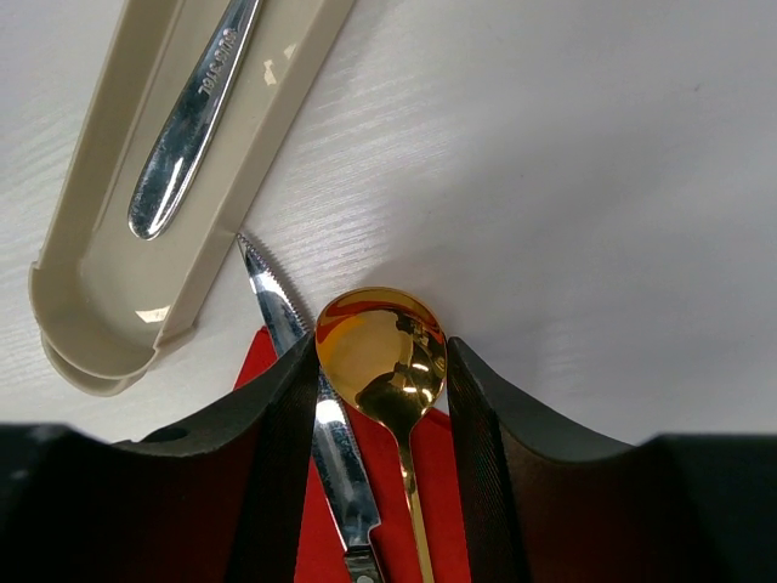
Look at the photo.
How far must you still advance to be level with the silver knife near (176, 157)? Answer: ~42 millimeters
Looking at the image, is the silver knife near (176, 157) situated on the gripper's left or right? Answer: left
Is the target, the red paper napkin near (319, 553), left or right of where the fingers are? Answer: left
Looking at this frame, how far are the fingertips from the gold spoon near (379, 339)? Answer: ~19 millimeters
